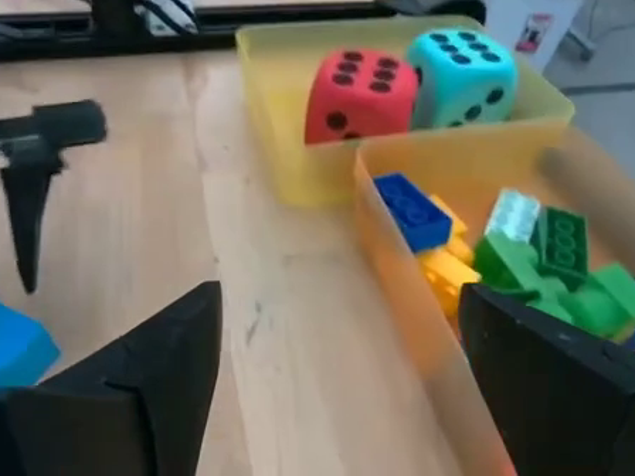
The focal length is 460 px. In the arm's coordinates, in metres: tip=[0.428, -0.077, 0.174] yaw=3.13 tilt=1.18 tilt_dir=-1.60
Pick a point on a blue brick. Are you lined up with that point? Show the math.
Blue brick: at (423, 221)
Spot straight below the gripper: below the picture
Error right in the picture: about 0.069 m
Error up in the picture: about 0.142 m
Picture right, in the arm's axes = (cos(yaw), sin(yaw)) = (cos(3.13), sin(3.13)) = (-1.000, 0.012)
Picture up, in the arm's axes = (-sin(yaw), cos(yaw)) = (-0.012, -1.000)
Move = error right * picture right + error up * picture up = 0.069 * (-1.000, 0.012) + 0.142 * (-0.012, -1.000) = (-0.071, -0.141) m
Target = tip + move = (0.428, -0.077) + (-0.071, -0.141) = (0.357, -0.218) m
Distance to move = sqrt((-0.071)^2 + (-0.141)^2) = 0.158 m
Lined up (within 0.02 m)? 0.158 >= 0.02, so no
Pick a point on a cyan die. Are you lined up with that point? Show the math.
Cyan die: at (464, 64)
Spot straight below the gripper: below the picture
Error right in the picture: about 0.123 m
Error up in the picture: about 0.292 m
Picture right, in the arm's axes = (cos(yaw), sin(yaw)) = (cos(3.13), sin(3.13)) = (-1.000, 0.012)
Picture up, in the arm's axes = (-sin(yaw), cos(yaw)) = (-0.012, -1.000)
Move = error right * picture right + error up * picture up = 0.123 * (-1.000, 0.012) + 0.292 * (-0.012, -1.000) = (-0.127, -0.291) m
Target = tip + move = (0.428, -0.077) + (-0.127, -0.291) = (0.301, -0.368) m
Distance to move = sqrt((-0.127)^2 + (-0.291)^2) = 0.318 m
Lined up (within 0.02 m)? 0.318 >= 0.02, so no
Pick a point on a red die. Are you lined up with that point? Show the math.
Red die: at (366, 81)
Spot straight below the gripper: below the picture
Error right in the picture: about 0.041 m
Error up in the picture: about 0.260 m
Picture right, in the arm's axes = (cos(yaw), sin(yaw)) = (cos(3.13), sin(3.13)) = (-1.000, 0.012)
Picture up, in the arm's axes = (-sin(yaw), cos(yaw)) = (-0.012, -1.000)
Move = error right * picture right + error up * picture up = 0.041 * (-1.000, 0.012) + 0.260 * (-0.012, -1.000) = (-0.044, -0.260) m
Target = tip + move = (0.428, -0.077) + (-0.044, -0.260) = (0.384, -0.337) m
Distance to move = sqrt((-0.044)^2 + (-0.260)^2) = 0.264 m
Lined up (within 0.02 m)? 0.264 >= 0.02, so no
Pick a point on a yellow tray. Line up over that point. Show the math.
Yellow tray: at (285, 50)
Spot straight below the gripper: below the picture
Error right in the picture: about -0.023 m
Error up in the picture: about 0.373 m
Picture right, in the arm's axes = (cos(yaw), sin(yaw)) = (cos(3.13), sin(3.13)) = (-1.000, 0.012)
Picture up, in the arm's axes = (-sin(yaw), cos(yaw)) = (-0.012, -1.000)
Move = error right * picture right + error up * picture up = -0.023 * (-1.000, 0.012) + 0.373 * (-0.012, -1.000) = (0.019, -0.373) m
Target = tip + move = (0.428, -0.077) + (0.019, -0.373) = (0.447, -0.450) m
Distance to move = sqrt(0.019^2 + (-0.373)^2) = 0.373 m
Already lined up (within 0.02 m)? 0.373 >= 0.02, so no
